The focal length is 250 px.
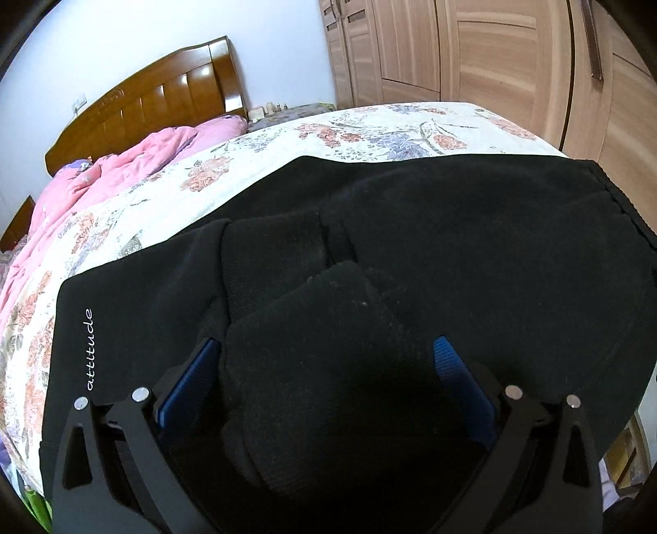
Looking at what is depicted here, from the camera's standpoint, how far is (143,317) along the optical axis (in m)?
0.120

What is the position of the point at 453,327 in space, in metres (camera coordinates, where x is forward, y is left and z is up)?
(0.116, -0.064, -0.029)

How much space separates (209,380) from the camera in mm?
90

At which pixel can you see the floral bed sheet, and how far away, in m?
(369, 131), 0.317 m

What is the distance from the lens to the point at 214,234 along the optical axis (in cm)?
13.2

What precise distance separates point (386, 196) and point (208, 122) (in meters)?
1.408

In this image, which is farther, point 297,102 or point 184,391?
point 297,102

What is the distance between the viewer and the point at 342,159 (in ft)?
0.872

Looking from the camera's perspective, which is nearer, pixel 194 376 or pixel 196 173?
pixel 194 376

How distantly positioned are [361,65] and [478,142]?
3.219 ft

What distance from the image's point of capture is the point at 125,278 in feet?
0.440

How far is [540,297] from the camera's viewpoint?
112 mm

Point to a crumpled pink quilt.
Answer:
[122, 164]

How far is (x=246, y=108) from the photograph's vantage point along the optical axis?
133.8cm

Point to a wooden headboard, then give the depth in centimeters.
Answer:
(164,99), 102.8 centimeters

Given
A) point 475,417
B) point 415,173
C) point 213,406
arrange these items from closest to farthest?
1. point 475,417
2. point 213,406
3. point 415,173

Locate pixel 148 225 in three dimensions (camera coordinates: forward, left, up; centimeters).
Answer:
(25.5, 22.5, 5.7)

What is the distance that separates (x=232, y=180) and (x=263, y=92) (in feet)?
4.979

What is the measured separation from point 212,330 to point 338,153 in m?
0.248

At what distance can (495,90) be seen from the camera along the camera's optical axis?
0.342 m
